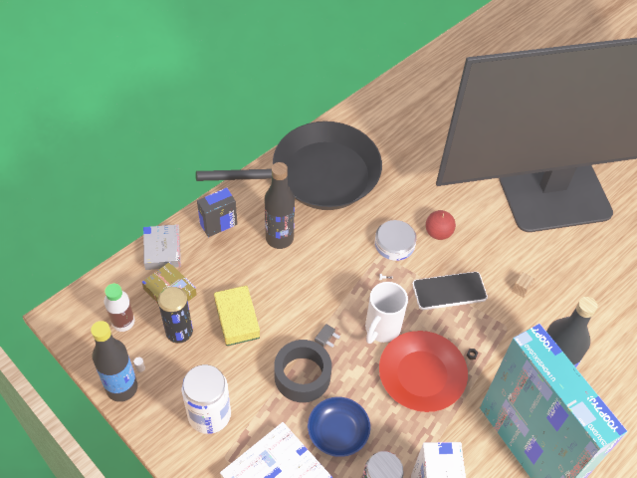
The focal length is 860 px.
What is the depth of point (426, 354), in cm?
167.1
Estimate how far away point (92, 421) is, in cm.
233.4
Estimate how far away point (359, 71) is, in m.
3.110
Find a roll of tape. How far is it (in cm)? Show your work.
Location: (308, 353)
Edges: (302, 340), (302, 401)
Apparent size = 401 - 340 = 61 px
Physical size ≈ 11.5 cm
Depth = focal length * physical size / apparent size = 860 * 11.5 / 61 = 162.1 cm
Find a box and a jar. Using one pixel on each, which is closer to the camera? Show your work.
Box: pixel (217, 212), depth ≈ 175.7 cm
Jar: pixel (206, 398), depth ≈ 146.0 cm
Comparison: 146.0 < 175.7
Closer: jar
